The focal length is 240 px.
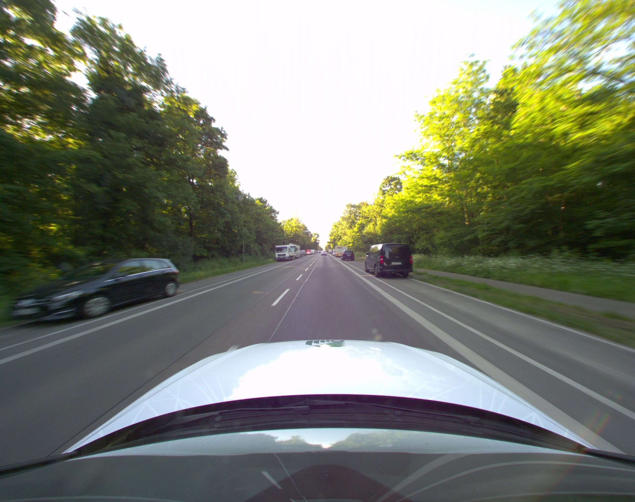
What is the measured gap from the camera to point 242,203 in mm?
37188

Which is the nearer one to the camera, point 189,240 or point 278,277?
point 278,277

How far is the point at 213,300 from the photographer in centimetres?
791

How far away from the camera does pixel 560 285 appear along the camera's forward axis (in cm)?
883

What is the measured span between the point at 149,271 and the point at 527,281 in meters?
14.9

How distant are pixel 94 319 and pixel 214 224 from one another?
2111 cm

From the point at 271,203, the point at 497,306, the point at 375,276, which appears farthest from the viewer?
the point at 271,203

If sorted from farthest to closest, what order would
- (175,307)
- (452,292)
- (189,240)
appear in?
(189,240)
(452,292)
(175,307)

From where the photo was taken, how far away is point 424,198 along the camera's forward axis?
24.1 meters

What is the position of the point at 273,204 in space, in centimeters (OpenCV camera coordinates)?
(-1445, -1325, 7097)

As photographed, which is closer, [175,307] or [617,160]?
[175,307]

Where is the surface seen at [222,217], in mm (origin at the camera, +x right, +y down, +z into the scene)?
(-10343, -3354, 24812)

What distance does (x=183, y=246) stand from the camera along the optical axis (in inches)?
841

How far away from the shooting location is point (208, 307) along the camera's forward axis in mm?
6819

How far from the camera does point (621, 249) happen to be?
10.2m

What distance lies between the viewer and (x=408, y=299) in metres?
7.36

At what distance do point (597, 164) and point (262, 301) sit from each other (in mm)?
12760

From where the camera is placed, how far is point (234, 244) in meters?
34.2

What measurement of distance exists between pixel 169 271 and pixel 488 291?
12052 mm

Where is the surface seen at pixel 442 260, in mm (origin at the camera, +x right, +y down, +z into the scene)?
(9040, 822, 17880)

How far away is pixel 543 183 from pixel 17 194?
70.5 feet

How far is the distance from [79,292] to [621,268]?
53.6 feet
